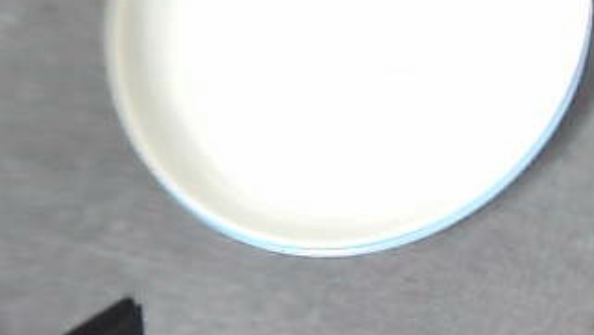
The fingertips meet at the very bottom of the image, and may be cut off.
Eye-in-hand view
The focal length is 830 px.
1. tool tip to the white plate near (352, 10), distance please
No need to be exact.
About 26 cm
